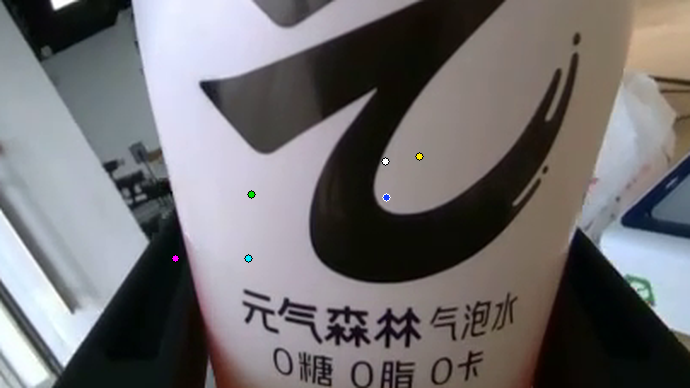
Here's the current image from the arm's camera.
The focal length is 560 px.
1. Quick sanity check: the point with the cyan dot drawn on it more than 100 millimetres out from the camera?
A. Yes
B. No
B
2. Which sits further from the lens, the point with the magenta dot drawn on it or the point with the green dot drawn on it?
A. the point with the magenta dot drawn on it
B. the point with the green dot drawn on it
A
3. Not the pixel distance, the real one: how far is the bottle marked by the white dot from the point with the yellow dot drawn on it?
4 millimetres
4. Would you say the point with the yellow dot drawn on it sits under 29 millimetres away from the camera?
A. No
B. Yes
A
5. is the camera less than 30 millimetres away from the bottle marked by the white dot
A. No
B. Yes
A
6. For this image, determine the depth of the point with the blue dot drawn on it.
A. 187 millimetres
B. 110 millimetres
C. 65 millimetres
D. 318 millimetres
C
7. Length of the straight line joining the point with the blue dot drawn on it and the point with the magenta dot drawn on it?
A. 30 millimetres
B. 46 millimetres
B
